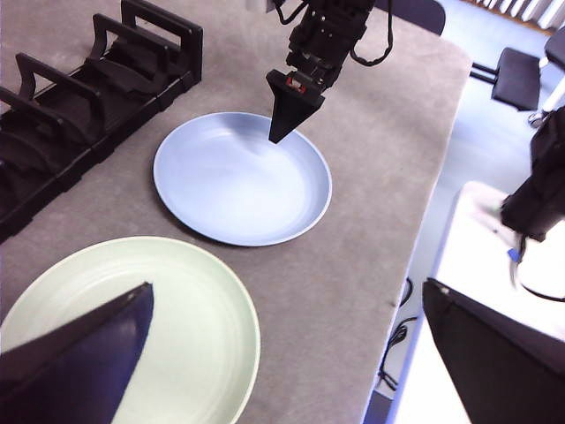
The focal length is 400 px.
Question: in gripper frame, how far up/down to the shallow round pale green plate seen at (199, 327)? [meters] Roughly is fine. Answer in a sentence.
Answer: The TCP, moving up or down in the gripper's frame to center on the shallow round pale green plate seen at (199, 327), needs to go 0.15 m down.

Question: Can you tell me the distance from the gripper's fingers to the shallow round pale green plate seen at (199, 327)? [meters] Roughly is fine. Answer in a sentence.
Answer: The gap from the gripper tips to the shallow round pale green plate seen at (199, 327) is around 0.25 m.

